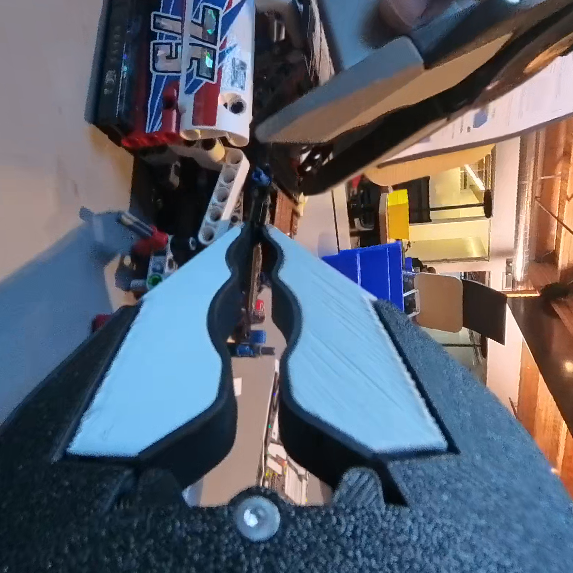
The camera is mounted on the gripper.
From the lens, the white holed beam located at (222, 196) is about 0.149 meters away.
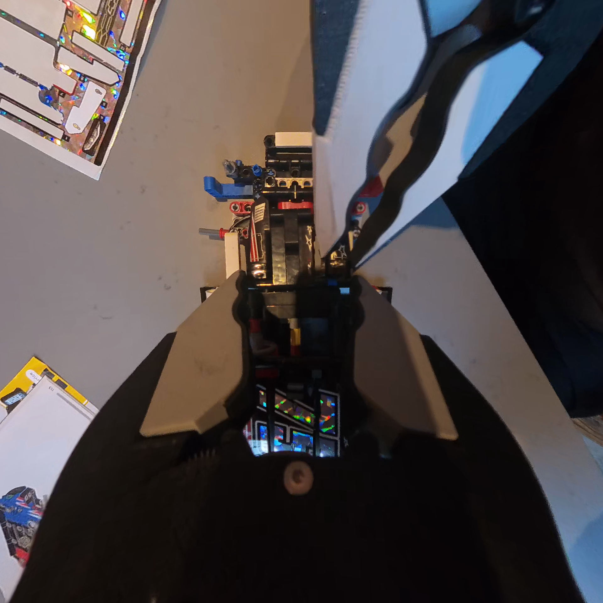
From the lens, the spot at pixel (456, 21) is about 0.090 meters away.
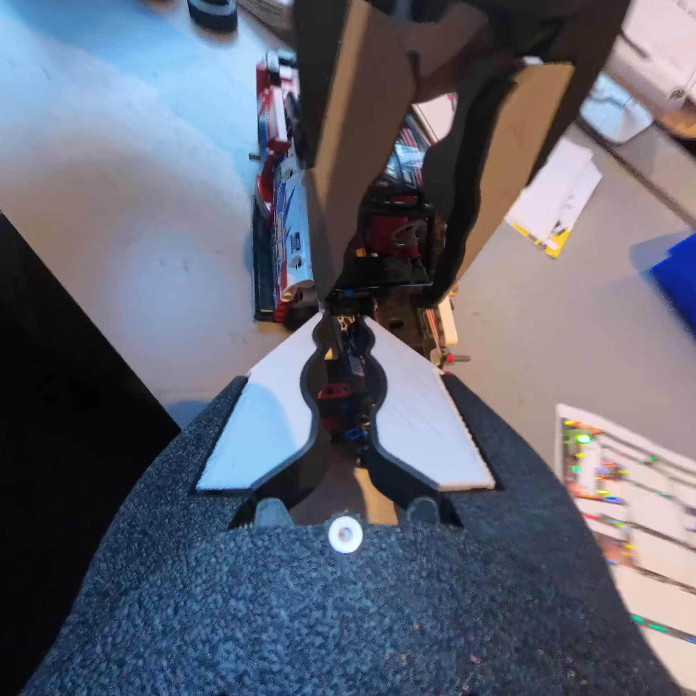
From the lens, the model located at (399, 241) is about 0.171 meters away.
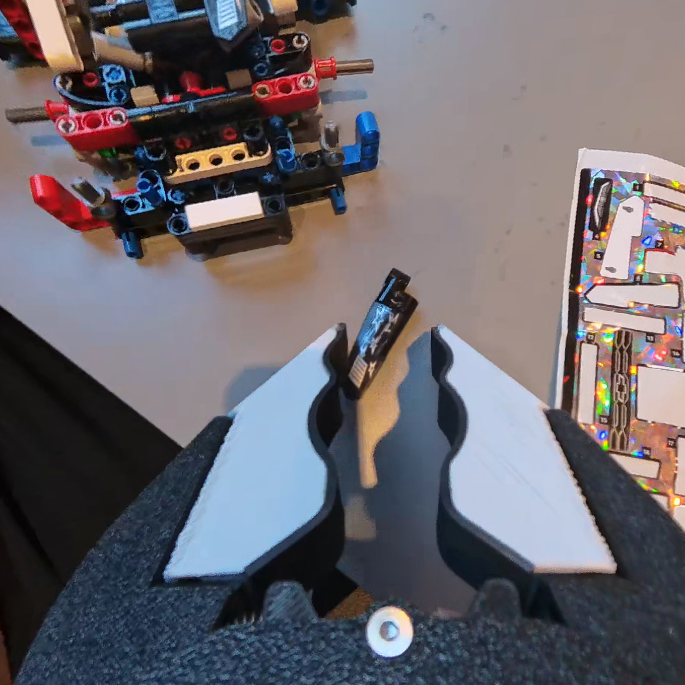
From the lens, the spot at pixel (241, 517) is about 0.071 meters away.
